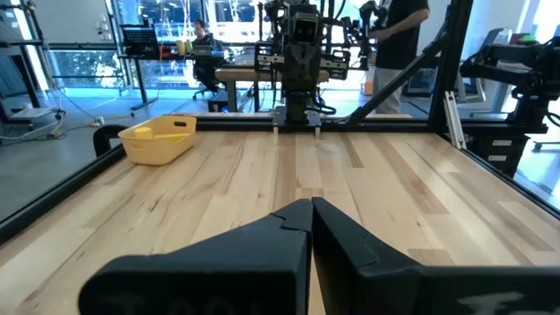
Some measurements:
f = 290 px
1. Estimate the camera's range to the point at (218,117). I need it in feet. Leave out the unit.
2.7
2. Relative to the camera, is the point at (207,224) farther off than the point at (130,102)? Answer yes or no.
no
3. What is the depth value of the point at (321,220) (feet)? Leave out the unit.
0.3
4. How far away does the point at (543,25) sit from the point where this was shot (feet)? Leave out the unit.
11.0
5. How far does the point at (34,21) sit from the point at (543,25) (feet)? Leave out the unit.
20.2
